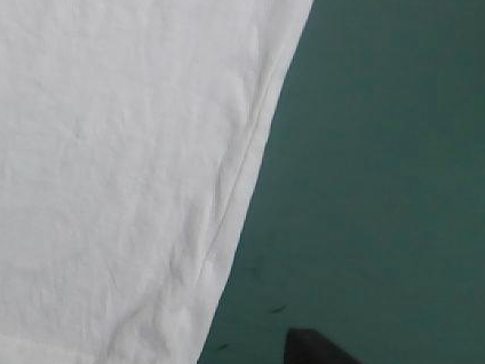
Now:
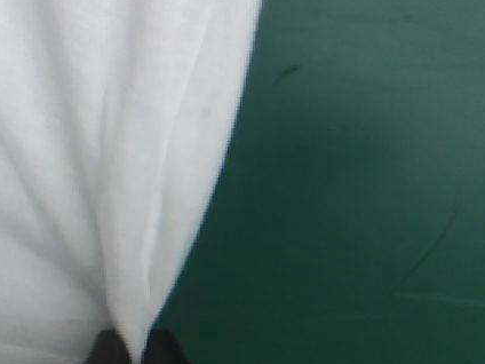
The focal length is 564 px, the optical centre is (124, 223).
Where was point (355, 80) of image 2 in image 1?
[253, 359]
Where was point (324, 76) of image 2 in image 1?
[239, 355]
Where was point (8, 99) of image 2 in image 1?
[84, 343]
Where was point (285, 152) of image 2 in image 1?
out of view
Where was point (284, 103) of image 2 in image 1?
out of view
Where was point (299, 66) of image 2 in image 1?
[227, 349]
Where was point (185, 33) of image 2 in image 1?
[177, 327]
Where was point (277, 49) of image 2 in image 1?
[218, 339]
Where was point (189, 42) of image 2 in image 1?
[178, 331]
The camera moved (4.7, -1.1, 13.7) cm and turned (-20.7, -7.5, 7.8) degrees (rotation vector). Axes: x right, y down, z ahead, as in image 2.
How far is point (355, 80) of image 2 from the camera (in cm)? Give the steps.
In image 1: (253, 359)
Lens distortion: small
Corrected for the turn = (253, 359) rotated by (20.7, 7.5, -7.8) degrees = (335, 129)
Disparity in y = 129 − 80 = 49 px
Pixels from centre = 129 − 223 = -94 px
Depth = (focal length × move down − pixels from centre × move ahead) / disparity = (564 × (-1.1) − (-94) × 13.7) / 49 = (-620.4 − (-1287.8)) / 49 = 667.4 / 49 = 13.6 cm
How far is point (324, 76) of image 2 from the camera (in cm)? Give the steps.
In image 1: (239, 355)
Lens distortion: small
Corrected for the turn = (239, 355) rotated by (20.7, 7.5, -7.8) degrees = (320, 127)
Disparity in y = 127 − 76 = 51 px
Pixels from centre = 127 − 223 = -96 px
Depth = (focal length × move down − pixels from centre × move ahead) / disparity = (564 × (-1.1) − (-96) × 13.7) / 51 = (-620.4 − (-1315.2)) / 51 = 694.8 / 51 = 13.6 cm
